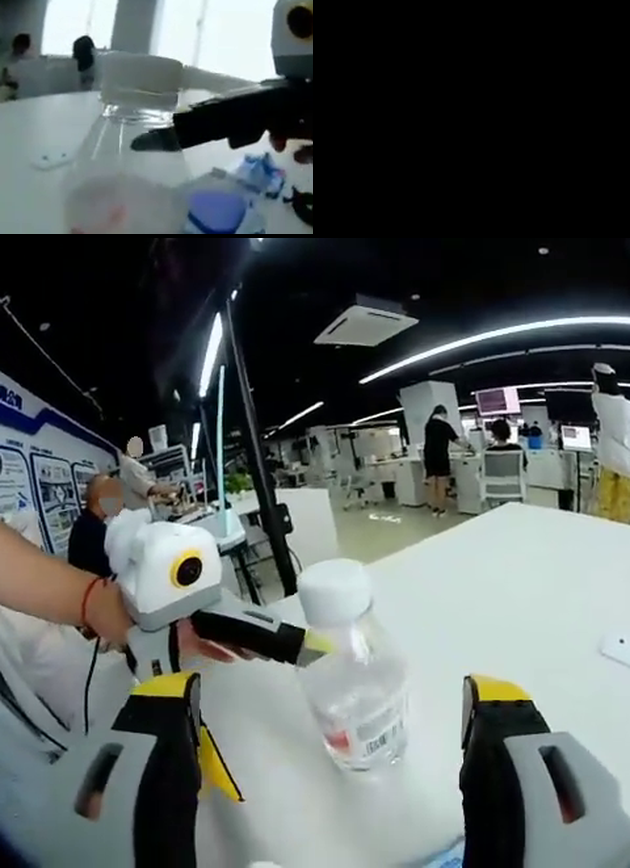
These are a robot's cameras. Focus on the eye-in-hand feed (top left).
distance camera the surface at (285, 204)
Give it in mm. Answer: Approximately 368 millimeters.
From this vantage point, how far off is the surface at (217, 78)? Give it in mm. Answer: Close to 2689 millimeters.
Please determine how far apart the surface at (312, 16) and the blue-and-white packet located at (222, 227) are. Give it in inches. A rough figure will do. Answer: Just about 9 inches.
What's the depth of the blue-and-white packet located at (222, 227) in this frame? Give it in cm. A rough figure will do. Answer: It's roughly 27 centimeters from the lens.
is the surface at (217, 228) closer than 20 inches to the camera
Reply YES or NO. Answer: YES
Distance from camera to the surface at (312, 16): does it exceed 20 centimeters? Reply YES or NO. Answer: NO
